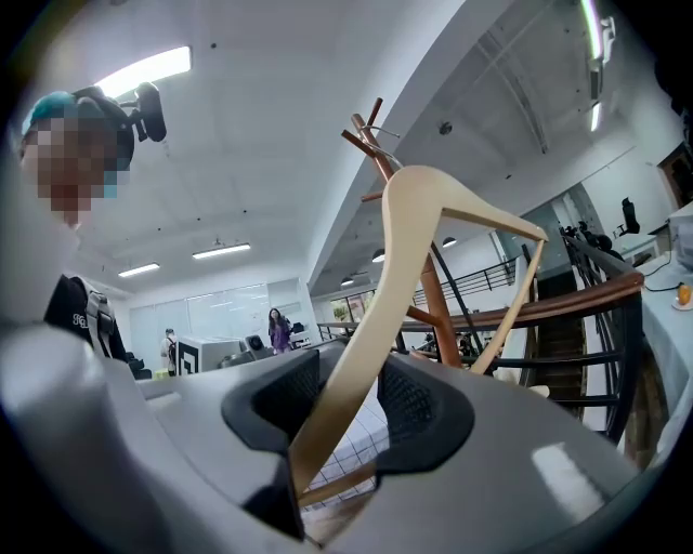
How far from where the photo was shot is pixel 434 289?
0.26 metres

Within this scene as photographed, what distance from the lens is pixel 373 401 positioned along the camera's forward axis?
0.62 m

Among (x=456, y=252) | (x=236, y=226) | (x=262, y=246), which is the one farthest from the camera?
(x=456, y=252)

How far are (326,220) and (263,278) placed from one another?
2.97 m

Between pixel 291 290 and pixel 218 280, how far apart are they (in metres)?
2.05

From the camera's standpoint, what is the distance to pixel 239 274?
3.95 meters

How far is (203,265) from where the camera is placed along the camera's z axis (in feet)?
12.18

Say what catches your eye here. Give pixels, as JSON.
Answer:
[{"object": "clothes hanger", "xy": [432, 218]}]

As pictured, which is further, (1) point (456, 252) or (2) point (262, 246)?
(1) point (456, 252)

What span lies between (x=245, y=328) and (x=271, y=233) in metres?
2.56

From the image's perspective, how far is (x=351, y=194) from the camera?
1.38m

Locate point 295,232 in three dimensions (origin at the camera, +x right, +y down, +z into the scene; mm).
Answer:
(-1515, -1143, 4370)

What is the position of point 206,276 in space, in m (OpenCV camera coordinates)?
(-3.877, 0.096, 3.606)

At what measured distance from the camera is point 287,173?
8.566ft

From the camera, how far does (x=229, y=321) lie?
345.4 cm

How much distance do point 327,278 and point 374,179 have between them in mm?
5609

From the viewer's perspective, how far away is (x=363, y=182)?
1261 millimetres

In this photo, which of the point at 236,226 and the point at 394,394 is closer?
the point at 394,394
